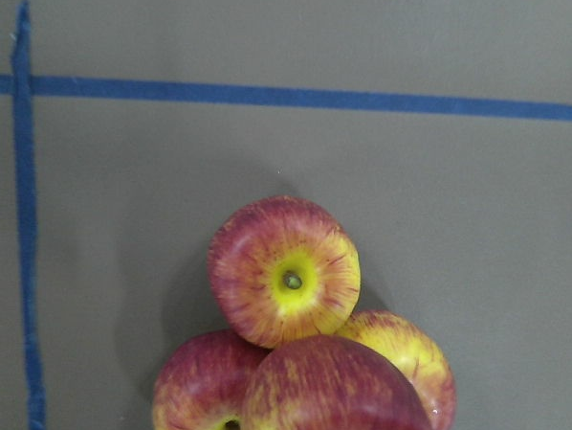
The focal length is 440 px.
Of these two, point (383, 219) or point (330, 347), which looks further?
point (383, 219)

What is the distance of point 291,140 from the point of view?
0.234 meters

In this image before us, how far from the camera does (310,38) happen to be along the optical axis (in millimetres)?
230

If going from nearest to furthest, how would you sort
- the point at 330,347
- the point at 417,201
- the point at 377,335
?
the point at 330,347, the point at 377,335, the point at 417,201

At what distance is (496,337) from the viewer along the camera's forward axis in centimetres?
25.6

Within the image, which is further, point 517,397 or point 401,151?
point 517,397

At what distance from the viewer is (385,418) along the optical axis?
0.468ft

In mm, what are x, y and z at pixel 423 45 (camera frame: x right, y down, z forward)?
(73, -90, 237)

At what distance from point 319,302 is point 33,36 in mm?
186

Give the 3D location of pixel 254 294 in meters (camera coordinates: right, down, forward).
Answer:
(-0.013, 0.032, 0.180)

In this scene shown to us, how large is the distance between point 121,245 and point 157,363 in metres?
0.065

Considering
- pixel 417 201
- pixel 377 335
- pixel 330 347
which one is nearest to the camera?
pixel 330 347

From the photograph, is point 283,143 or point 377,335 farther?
point 283,143

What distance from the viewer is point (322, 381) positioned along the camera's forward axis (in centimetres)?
14.8

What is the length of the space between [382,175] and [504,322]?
113 millimetres

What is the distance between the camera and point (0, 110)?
21.9cm

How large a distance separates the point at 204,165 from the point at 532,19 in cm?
19.5

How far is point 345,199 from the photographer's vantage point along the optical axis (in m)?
0.240

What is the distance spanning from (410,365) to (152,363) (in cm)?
13.3

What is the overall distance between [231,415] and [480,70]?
215 mm

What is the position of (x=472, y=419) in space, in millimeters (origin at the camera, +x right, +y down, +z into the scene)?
(110, 121, 259)

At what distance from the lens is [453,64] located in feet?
0.787

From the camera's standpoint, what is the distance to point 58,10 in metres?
0.217
